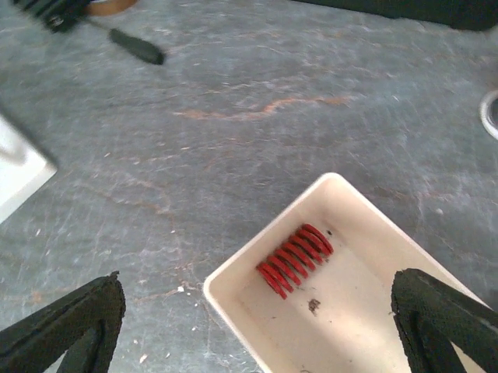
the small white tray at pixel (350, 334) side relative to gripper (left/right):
Right.
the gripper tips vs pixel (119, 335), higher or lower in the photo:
Higher.
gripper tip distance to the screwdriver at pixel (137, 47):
31 cm.
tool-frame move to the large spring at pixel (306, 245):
4 cm right, then 6 cm down, then 10 cm forward.
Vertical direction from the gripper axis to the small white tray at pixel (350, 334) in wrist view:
Down.
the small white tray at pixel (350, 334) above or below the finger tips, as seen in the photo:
Below.
